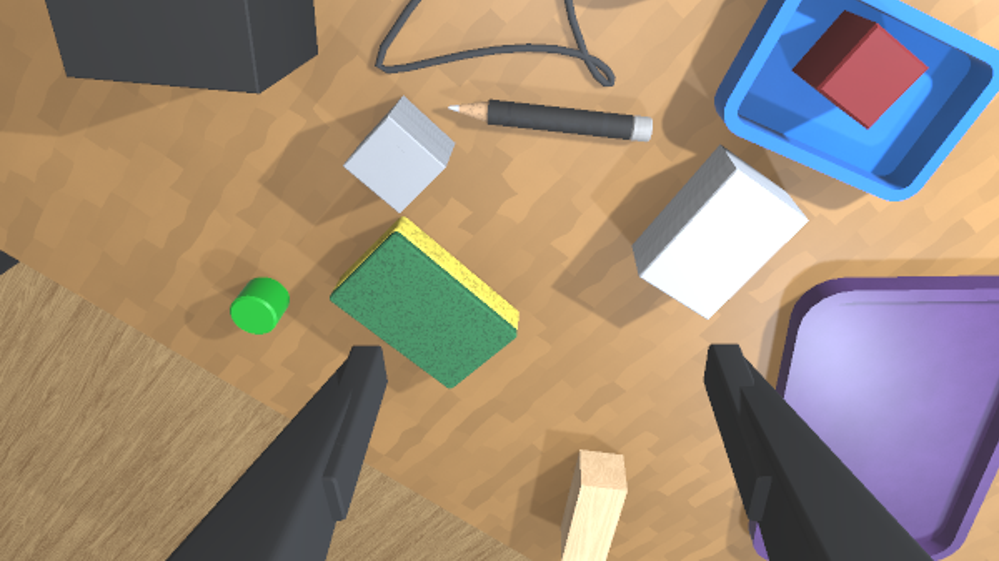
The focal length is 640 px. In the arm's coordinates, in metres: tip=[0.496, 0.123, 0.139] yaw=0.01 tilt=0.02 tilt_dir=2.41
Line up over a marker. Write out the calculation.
Marker: at (560, 119)
Going straight down, the gripper lands at: (549, 115)
Offset right in the picture ≈ 0.005 m
Offset up in the picture ≈ -0.002 m
Picture right, in the arm's axes = (cos(yaw), sin(yaw)) = (cos(0.01), sin(0.01)) = (1.000, 0.010)
Picture up, in the arm's axes = (-sin(yaw), cos(yaw)) = (-0.010, 1.000)
Move = offset right × picture right + offset up × picture up = 0.005 × (1.000, 0.010) + (-0.002) × (-0.010, 1.000) = (0.005, -0.002) m
Target = tip + move = (0.496, 0.123) + (0.005, -0.002) = (0.501, 0.121) m
Distance to move = √(0.005² + (-0.002)²) = 0.005 m
Lined up before moving (within 0.02 m)? 0.005 < 0.02, so yes
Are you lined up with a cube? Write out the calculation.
Cube: at (400, 155)
Going straight down, the gripper lands at: (549, 115)
Offset right in the picture ≈ -0.071 m
Offset up in the picture ≈ -0.012 m
Picture right, in the arm's axes = (cos(yaw), sin(yaw)) = (cos(0.01), sin(0.01)) = (1.000, 0.010)
Picture up, in the arm's axes = (-sin(yaw), cos(yaw)) = (-0.010, 1.000)
Move = offset right × picture right + offset up × picture up = -0.071 × (1.000, 0.010) + (-0.012) × (-0.010, 1.000) = (-0.071, -0.013) m
Target = tip + move = (0.496, 0.123) + (-0.071, -0.013) = (0.425, 0.110) m
Distance to move = √((-0.071)² + (-0.013)²) = 0.072 m
Lined up (within 0.02 m)? 0.072 ≥ 0.02, so no
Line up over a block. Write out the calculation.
Block: at (716, 233)
Going straight down, the gripper lands at: (549, 115)
Offset right in the picture ≈ 0.083 m
Offset up in the picture ≈ -0.054 m
Picture right, in the arm's axes = (cos(yaw), sin(yaw)) = (cos(0.01), sin(0.01)) = (1.000, 0.010)
Picture up, in the arm's axes = (-sin(yaw), cos(yaw)) = (-0.010, 1.000)
Move = offset right × picture right + offset up × picture up = 0.083 × (1.000, 0.010) + (-0.054) × (-0.010, 1.000) = (0.084, -0.053) m
Target = tip + move = (0.496, 0.123) + (0.084, -0.053) = (0.580, 0.070) m
Distance to move = √(0.084² + (-0.053)²) = 0.099 m
Lined up before moving (within 0.02 m)? 0.099 ≥ 0.02, so no
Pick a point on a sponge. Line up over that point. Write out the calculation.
Sponge: at (425, 303)
Going straight down, the gripper lands at: (549, 115)
Offset right in the picture ≈ -0.070 m
Offset up in the picture ≈ -0.103 m
Picture right, in the arm's axes = (cos(yaw), sin(yaw)) = (cos(0.01), sin(0.01)) = (1.000, 0.010)
Picture up, in the arm's axes = (-sin(yaw), cos(yaw)) = (-0.010, 1.000)
Move = offset right × picture right + offset up × picture up = -0.070 × (1.000, 0.010) + (-0.103) × (-0.010, 1.000) = (-0.069, -0.104) m
Target = tip + move = (0.496, 0.123) + (-0.069, -0.104) = (0.427, 0.019) m
Distance to move = √((-0.069)² + (-0.104)²) = 0.125 m
Lined up before moving (within 0.02 m)? 0.125 ≥ 0.02, so no
